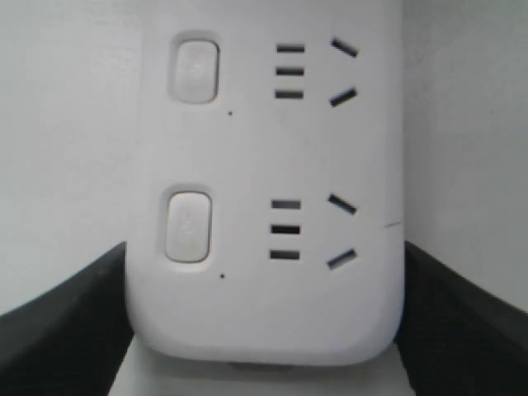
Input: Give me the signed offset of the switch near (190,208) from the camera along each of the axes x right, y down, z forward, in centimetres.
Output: -1.8, 0.7, 9.9
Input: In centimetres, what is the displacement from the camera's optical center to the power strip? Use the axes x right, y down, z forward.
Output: 0.1, 1.8, 9.6
